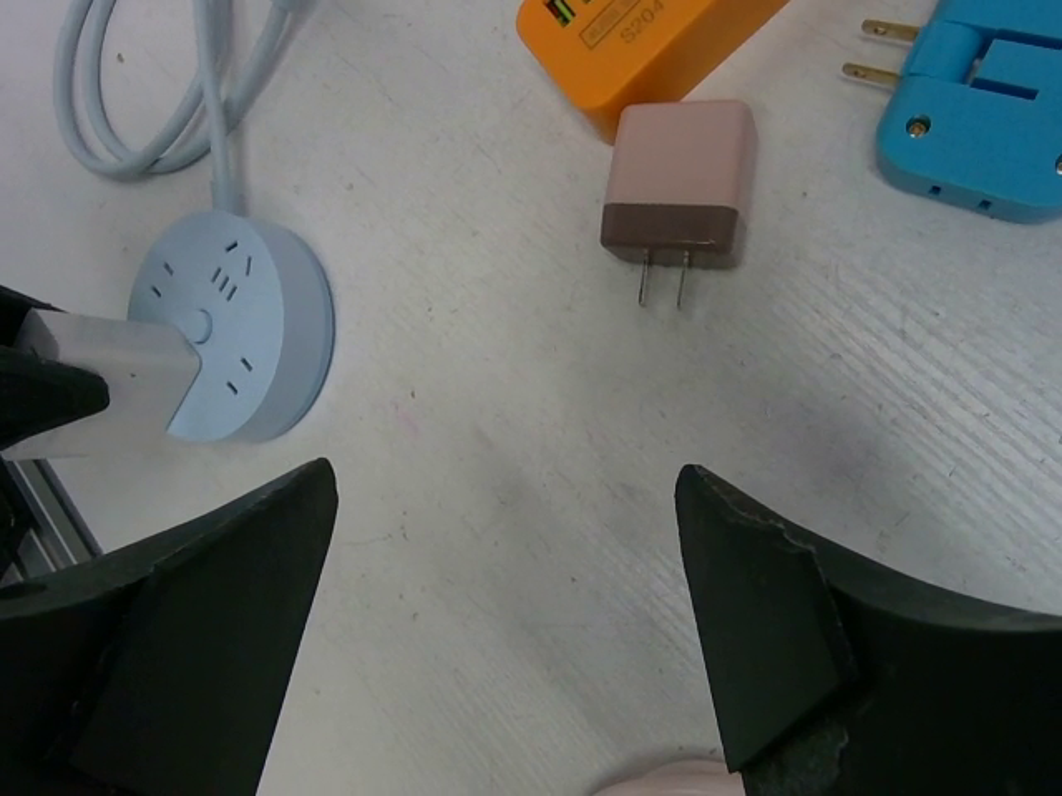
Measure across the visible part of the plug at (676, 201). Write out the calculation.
True span: about 4.3 cm
Edges: (607, 194), (748, 210)
Span in pixels = sqrt((748 - 607)^2 + (210 - 194)^2) = 142 px
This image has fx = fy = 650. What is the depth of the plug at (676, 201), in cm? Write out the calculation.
Depth = focal length * true span / span in pixels = 650 * 4.3 / 142 = 19.7 cm
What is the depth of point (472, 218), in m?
0.252
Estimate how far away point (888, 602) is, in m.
0.073
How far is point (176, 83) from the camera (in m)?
0.330
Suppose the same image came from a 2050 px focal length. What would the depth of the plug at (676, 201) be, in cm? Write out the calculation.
Depth = focal length * true span / span in pixels = 2050 * 4.3 / 142 = 62.1 cm
